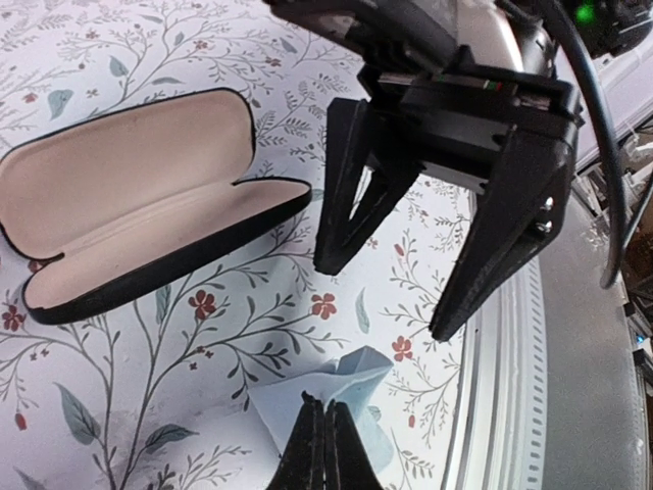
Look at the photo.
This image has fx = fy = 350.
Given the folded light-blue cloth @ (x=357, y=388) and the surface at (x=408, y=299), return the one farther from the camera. surface at (x=408, y=299)
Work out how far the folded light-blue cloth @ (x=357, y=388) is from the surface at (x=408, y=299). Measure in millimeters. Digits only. 102
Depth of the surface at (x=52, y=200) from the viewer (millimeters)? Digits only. 133
